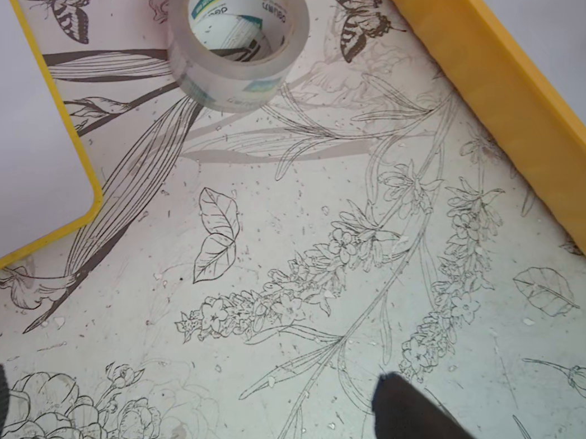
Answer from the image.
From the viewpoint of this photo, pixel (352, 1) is 35 cm away.
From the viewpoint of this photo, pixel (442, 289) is 33 cm away.
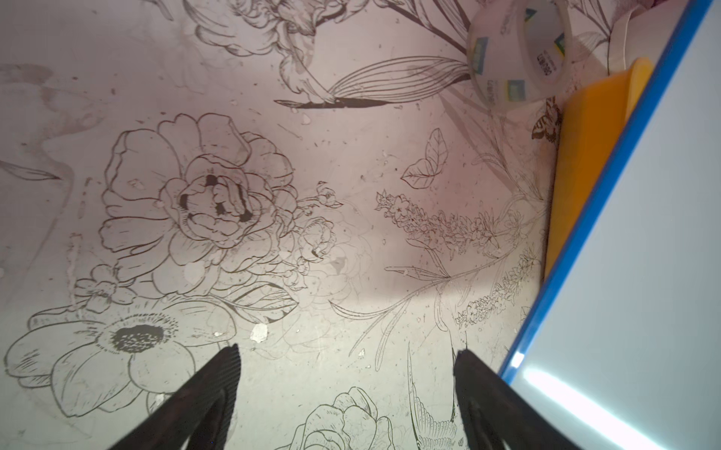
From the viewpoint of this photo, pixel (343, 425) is 21 cm away.
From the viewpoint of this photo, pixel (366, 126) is 21 cm away.
